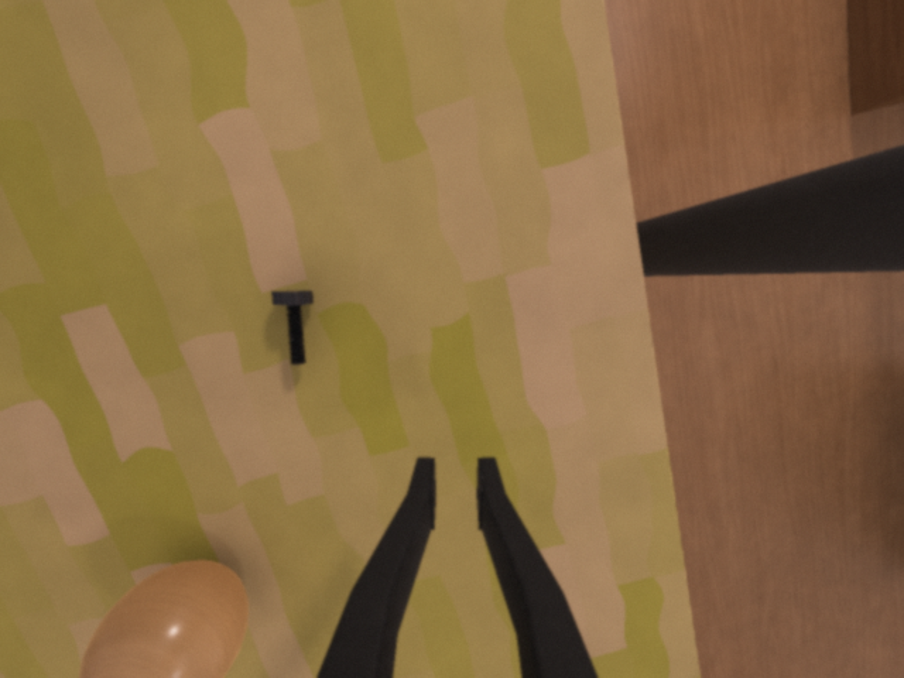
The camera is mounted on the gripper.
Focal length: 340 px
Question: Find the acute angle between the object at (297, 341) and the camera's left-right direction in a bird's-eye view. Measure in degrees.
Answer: 90

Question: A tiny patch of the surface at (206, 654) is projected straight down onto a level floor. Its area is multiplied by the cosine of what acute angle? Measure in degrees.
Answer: 63

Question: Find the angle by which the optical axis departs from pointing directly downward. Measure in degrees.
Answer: 10

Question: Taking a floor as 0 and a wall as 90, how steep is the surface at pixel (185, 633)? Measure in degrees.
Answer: 63

